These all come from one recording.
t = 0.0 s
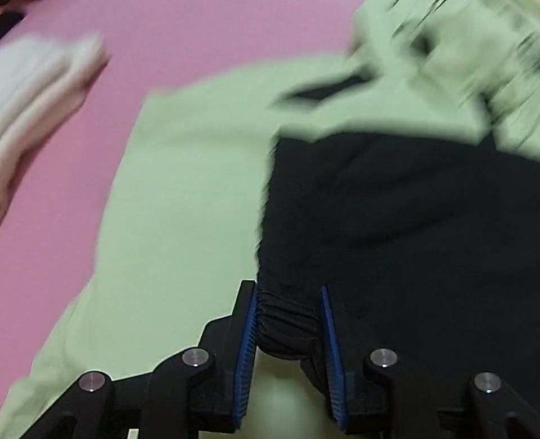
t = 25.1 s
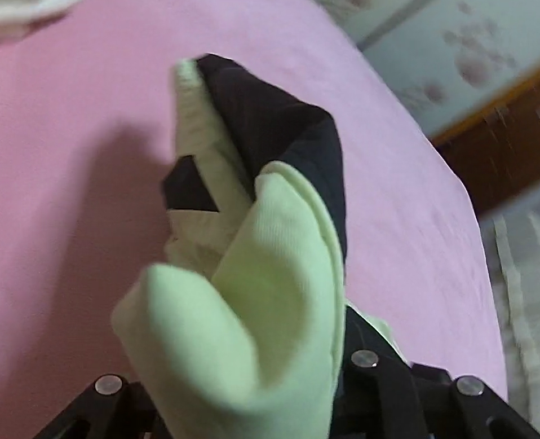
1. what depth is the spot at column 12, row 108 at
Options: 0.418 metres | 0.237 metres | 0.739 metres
0.237 metres
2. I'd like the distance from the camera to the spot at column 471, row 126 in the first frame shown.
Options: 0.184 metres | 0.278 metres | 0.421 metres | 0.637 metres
0.184 metres
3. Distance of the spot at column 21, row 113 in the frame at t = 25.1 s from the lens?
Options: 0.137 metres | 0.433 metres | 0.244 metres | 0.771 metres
0.244 metres
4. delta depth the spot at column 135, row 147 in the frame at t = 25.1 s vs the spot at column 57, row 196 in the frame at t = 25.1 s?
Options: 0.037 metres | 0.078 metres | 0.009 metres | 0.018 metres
0.078 metres
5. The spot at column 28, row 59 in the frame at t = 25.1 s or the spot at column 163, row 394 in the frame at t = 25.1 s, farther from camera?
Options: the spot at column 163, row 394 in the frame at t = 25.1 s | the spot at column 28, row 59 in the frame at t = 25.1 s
the spot at column 28, row 59 in the frame at t = 25.1 s
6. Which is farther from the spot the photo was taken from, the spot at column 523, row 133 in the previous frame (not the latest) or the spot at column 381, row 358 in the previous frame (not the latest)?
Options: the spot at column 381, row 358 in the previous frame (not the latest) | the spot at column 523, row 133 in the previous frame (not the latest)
the spot at column 523, row 133 in the previous frame (not the latest)
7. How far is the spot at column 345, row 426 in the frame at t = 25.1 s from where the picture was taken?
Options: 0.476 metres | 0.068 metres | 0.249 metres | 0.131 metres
0.068 metres
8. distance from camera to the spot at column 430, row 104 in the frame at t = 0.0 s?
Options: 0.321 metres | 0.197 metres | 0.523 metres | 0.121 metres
0.197 metres
